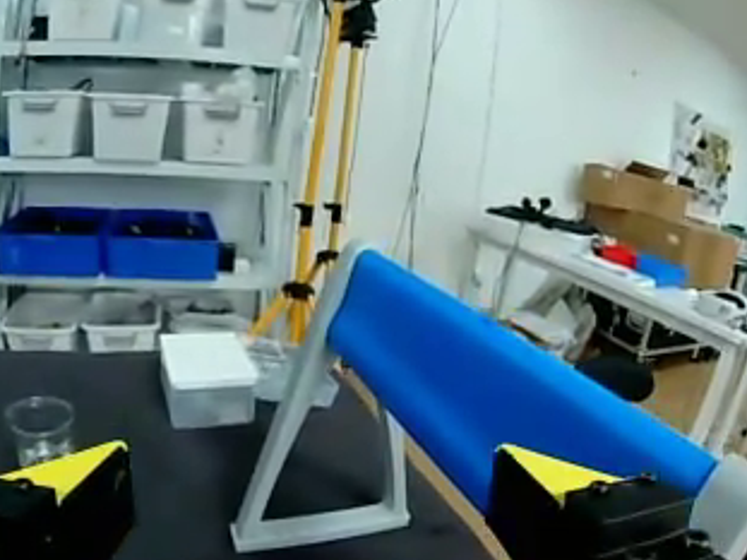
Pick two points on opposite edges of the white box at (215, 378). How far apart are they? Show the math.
Real span: about 11.1 cm
Opposite edges: (161, 383), (257, 375)
Apparent span = sqrt((257 - 161)^2 + (383 - 375)^2) = 96 px
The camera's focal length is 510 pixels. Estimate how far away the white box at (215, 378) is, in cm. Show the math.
Distance from the camera = focal length * real span / apparent span = 510 * 11.1 / 96 = 59.0 cm
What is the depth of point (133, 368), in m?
0.679
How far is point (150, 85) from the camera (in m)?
1.981
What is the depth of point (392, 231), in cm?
267.1
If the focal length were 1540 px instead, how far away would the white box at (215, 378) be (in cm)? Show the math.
Distance from the camera = focal length * real span / apparent span = 1540 * 11.1 / 96 = 178.1 cm
